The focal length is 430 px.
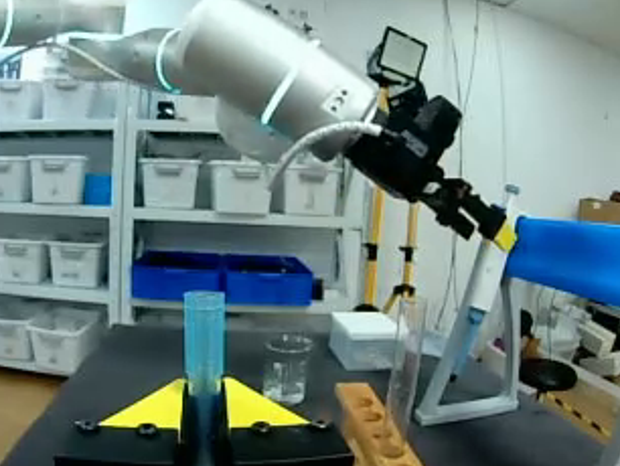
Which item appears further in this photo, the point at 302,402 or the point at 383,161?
the point at 302,402

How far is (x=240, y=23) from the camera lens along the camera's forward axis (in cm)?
35.7

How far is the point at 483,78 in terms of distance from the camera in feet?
9.110

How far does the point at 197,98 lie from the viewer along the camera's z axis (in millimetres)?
1956

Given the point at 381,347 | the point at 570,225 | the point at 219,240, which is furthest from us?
the point at 219,240

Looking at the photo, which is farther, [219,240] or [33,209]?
[219,240]

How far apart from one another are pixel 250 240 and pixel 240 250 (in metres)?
0.084

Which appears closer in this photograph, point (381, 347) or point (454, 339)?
point (454, 339)

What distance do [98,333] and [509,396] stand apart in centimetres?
205.8

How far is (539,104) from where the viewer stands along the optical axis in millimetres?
2906

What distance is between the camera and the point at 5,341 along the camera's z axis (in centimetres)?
172.5

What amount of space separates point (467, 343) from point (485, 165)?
263.2 centimetres

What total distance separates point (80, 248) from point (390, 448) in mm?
1941

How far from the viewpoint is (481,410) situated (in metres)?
0.519

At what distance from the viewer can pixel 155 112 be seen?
85.93 inches

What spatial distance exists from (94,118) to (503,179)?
8.742 ft

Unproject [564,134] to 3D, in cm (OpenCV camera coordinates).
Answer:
(211.9, -75.4, 297.5)

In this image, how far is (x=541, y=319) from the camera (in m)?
2.809

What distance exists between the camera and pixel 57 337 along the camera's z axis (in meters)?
1.759

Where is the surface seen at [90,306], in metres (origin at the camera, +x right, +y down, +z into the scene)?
(-1.192, 0.418, 2.105)

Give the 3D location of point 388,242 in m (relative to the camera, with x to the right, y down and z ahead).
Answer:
(0.487, 0.055, 2.632)

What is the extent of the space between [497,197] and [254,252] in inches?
68.86

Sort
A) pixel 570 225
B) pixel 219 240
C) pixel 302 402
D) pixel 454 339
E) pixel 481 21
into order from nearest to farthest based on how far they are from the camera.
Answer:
pixel 570 225
pixel 454 339
pixel 302 402
pixel 219 240
pixel 481 21
